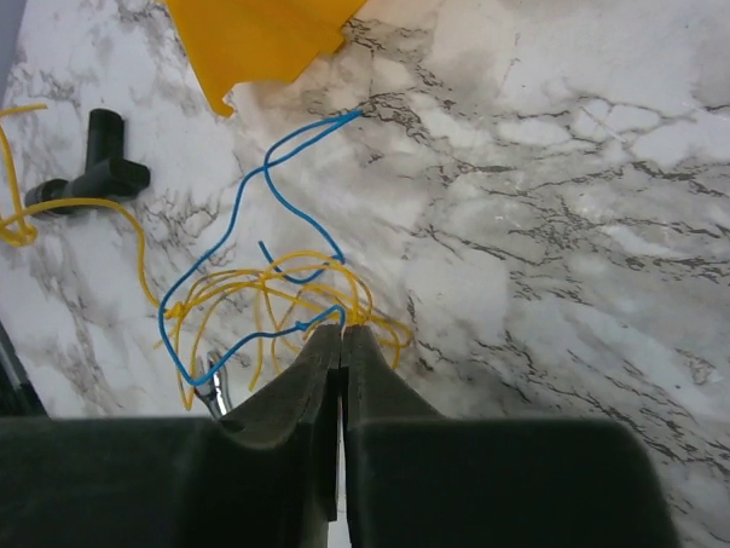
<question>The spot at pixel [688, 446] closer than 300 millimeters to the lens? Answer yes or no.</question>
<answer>yes</answer>
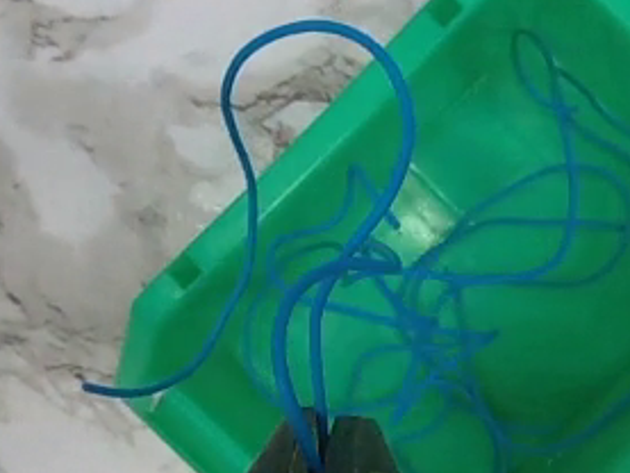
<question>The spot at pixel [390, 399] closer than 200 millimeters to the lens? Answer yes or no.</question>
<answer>no</answer>
